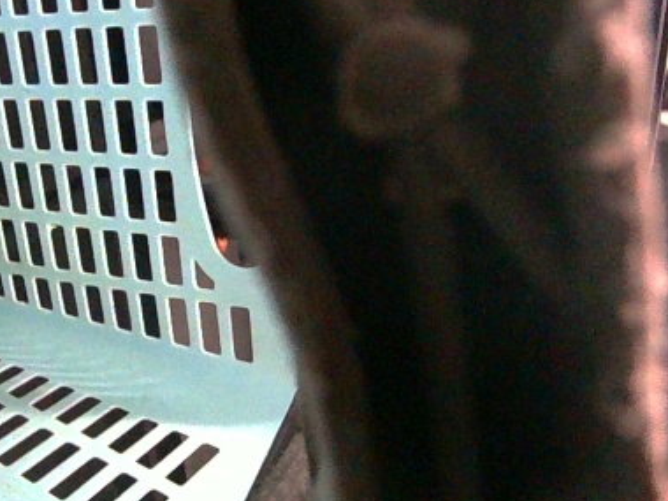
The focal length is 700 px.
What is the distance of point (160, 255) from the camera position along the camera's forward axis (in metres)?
0.289

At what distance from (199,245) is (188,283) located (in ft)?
0.064

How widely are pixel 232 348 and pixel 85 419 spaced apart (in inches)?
2.60

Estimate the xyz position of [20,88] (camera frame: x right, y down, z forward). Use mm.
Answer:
(-134, -69, 289)

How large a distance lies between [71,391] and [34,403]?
0.051ft

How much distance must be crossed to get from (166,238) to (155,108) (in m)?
0.053

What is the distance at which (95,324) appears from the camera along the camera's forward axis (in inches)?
12.43

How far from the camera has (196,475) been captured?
0.249 metres

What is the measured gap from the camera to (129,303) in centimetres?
30.4

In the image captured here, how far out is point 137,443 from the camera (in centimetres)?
26.5

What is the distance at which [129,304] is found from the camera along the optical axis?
0.305 m

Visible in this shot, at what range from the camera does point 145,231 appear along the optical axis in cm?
28.8

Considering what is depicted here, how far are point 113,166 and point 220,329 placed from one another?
81 millimetres

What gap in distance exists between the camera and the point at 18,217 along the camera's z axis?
1.028 feet

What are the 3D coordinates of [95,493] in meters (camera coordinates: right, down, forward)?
(-0.085, 0.086, 0.242)

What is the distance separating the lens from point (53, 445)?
26.2cm

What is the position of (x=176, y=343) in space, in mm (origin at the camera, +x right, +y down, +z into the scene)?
(-68, 40, 299)

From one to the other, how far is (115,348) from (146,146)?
96 mm
